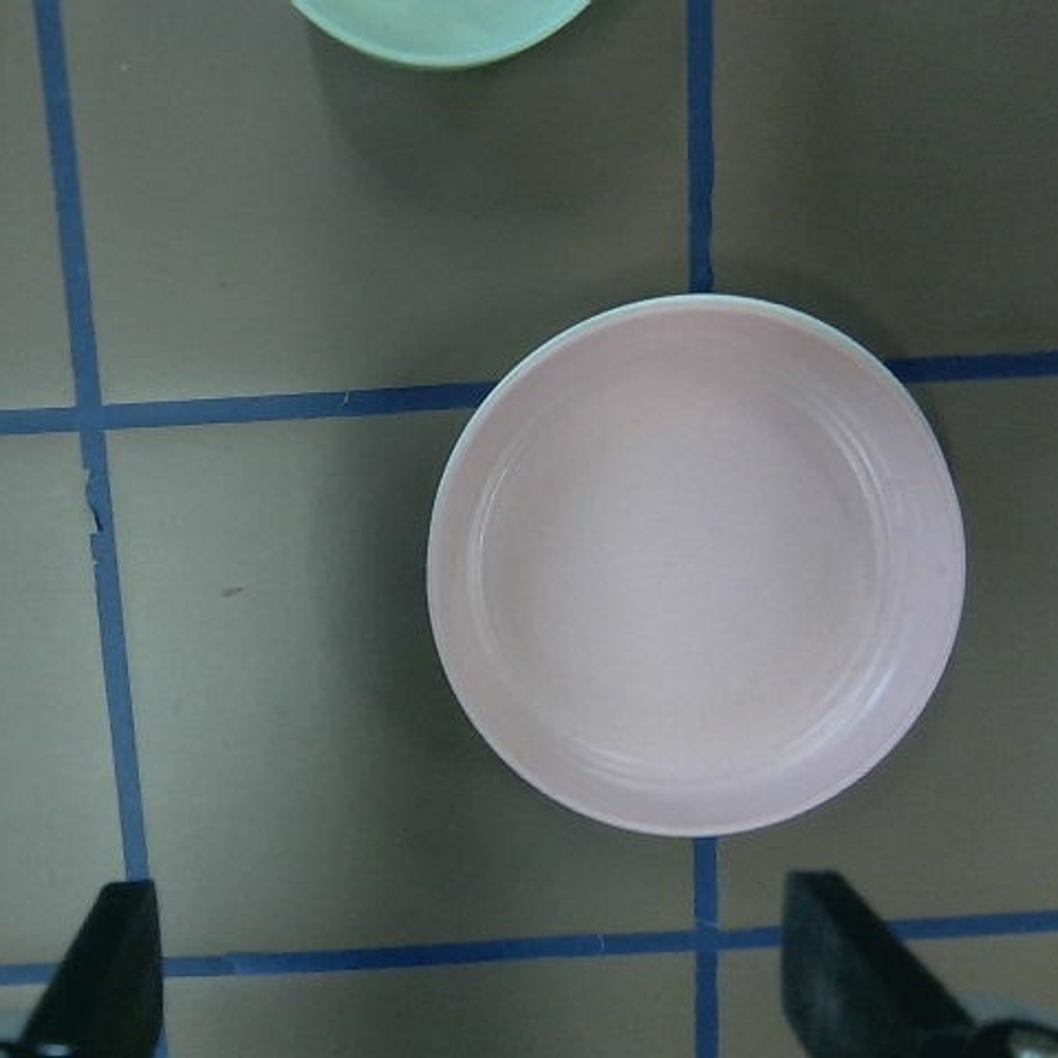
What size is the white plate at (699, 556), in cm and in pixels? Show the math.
Real size ≈ 21.0 cm
Edges: (696, 296), (696, 834)
Apparent size = 834 − 296 = 538 px
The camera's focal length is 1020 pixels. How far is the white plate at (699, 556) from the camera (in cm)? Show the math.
Distance from the camera = focal length × real size / apparent size = 1020 × 21.0 / 538 = 39.8 cm
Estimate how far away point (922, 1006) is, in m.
0.11
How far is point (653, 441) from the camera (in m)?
0.40
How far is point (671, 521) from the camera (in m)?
0.41
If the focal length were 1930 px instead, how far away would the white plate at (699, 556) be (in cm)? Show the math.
Distance from the camera = focal length × real size / apparent size = 1930 × 21.0 / 538 = 75.3 cm
